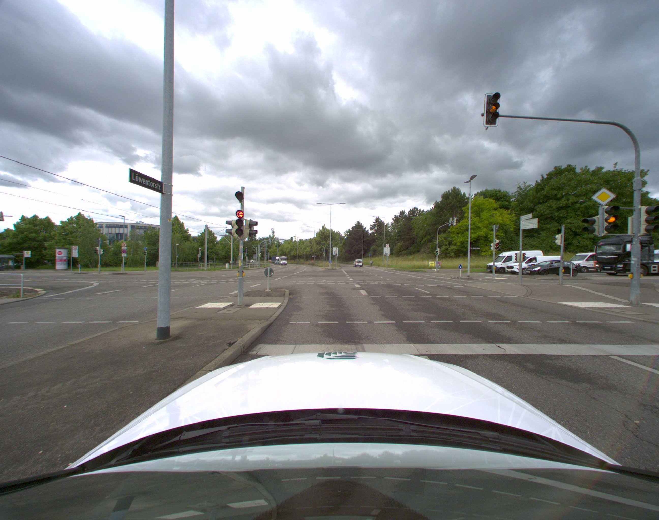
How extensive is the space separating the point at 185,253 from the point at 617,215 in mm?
79389

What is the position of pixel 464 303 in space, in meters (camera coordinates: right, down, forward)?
(4.42, 1.52, 8.39)

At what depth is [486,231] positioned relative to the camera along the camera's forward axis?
43.9m

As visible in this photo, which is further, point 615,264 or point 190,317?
point 615,264

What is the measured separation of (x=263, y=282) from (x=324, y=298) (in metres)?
8.95

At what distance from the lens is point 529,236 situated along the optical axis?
46.5m

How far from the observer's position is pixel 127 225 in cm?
6983

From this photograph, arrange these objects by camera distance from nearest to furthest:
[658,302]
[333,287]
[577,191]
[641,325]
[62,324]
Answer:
[641,325]
[62,324]
[658,302]
[333,287]
[577,191]

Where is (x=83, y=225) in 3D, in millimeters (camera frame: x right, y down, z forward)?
(-45433, -6013, 44684)

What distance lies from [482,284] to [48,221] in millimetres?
84626

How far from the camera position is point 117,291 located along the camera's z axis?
42.2 ft

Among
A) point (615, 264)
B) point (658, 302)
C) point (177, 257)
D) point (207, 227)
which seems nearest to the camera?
point (658, 302)

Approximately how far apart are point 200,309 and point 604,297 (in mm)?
14256

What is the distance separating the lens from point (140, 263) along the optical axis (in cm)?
4703

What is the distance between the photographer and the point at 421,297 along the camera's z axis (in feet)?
31.5

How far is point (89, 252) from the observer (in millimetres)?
46026

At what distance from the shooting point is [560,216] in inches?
1670

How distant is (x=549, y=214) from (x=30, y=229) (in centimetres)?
10243

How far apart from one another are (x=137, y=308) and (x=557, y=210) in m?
58.1

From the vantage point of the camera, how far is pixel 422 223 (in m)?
58.7

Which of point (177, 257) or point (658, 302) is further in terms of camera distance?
point (177, 257)

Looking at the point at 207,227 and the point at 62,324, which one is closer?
the point at 62,324

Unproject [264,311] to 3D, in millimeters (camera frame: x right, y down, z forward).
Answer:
(-2051, 1518, 7213)
